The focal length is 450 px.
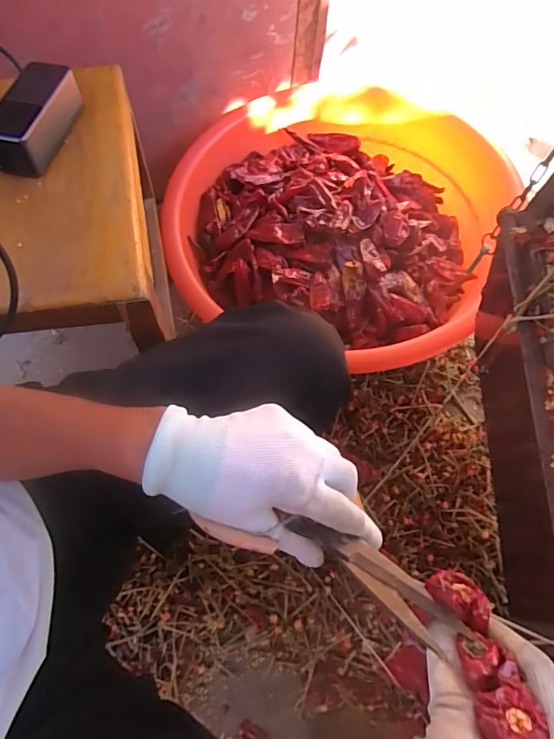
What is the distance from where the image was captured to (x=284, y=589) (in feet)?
2.191

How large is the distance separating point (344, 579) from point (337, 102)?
32.44 inches

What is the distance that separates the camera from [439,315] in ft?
2.430

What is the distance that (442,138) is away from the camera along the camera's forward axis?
0.860m

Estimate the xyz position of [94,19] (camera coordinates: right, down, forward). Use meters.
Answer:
(-0.271, -0.520, 0.652)

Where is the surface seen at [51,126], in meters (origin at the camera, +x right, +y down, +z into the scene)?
(-0.244, -0.264, 0.479)

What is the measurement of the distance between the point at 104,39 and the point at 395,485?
826mm

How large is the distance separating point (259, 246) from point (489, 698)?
64.6 cm

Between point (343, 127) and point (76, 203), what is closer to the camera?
point (76, 203)

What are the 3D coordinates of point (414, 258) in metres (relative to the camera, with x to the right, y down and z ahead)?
(0.224, -0.182, 0.742)

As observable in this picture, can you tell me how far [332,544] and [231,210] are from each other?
2.130ft

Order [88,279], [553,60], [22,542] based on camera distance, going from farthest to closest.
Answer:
[553,60], [88,279], [22,542]

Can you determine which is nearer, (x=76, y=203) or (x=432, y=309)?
(x=76, y=203)

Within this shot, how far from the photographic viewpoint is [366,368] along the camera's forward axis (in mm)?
637

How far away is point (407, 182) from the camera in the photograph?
84.9 cm

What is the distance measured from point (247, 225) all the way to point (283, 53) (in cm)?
35.5

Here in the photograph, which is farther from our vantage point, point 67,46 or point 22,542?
point 67,46

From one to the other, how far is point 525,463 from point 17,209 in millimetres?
755

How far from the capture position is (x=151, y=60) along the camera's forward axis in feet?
2.383

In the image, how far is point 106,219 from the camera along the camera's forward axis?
457 millimetres

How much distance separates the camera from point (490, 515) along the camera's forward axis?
70.0 centimetres

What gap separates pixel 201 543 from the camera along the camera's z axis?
697 millimetres

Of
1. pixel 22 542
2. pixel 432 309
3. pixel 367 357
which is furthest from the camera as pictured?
pixel 432 309
